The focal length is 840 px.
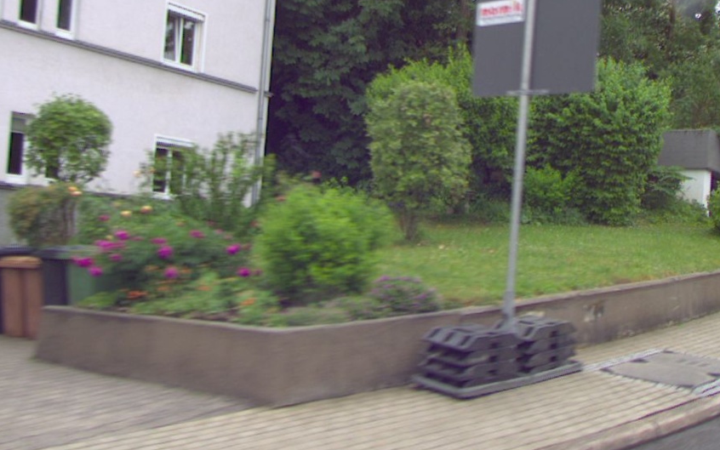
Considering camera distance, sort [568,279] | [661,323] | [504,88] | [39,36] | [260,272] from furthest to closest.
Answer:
[39,36] → [661,323] → [568,279] → [260,272] → [504,88]

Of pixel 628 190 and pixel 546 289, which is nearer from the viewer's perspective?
pixel 546 289

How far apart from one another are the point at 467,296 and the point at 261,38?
14420mm

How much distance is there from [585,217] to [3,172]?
11424mm

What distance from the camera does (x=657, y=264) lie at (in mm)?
11131

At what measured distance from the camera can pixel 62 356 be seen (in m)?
7.74

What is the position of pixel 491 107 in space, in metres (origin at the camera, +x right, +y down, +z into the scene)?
(2.39, -2.07, 15.48)

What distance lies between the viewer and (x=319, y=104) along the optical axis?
2254 cm

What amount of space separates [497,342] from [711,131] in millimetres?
14830

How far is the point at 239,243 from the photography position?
8249mm

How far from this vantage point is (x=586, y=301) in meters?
8.90

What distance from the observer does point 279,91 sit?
86.5ft

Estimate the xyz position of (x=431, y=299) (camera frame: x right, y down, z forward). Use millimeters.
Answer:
(618, 628, 7383)

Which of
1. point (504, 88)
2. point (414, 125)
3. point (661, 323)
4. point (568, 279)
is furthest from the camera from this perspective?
point (414, 125)

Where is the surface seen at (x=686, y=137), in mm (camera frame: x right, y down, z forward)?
(7609, -1976, 19883)

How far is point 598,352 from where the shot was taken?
8.54 meters

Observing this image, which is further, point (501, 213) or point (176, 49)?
point (176, 49)

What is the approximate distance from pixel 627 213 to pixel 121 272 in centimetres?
1225

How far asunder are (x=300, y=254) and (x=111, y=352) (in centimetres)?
183

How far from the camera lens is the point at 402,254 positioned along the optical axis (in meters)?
11.1

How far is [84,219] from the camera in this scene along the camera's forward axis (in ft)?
35.8

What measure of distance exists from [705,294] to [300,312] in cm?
700

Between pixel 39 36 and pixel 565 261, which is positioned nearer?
pixel 565 261
